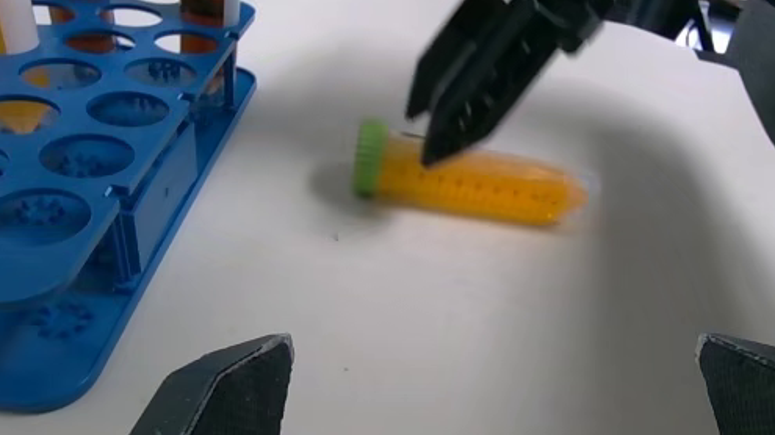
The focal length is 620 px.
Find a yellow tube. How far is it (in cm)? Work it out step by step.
Pixel: (476, 185)
Opposite edges: (355, 155), (575, 210)
Size in pixels = sqrt((575 - 355)^2 + (210 - 155)^2) = 227 px
True size: about 10.5 cm
Depth = focal length * true size / size in pixels = 620 * 10.5 / 227 = 28.7 cm
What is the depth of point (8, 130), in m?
0.22
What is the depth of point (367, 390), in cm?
20.4
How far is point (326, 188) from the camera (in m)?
0.29
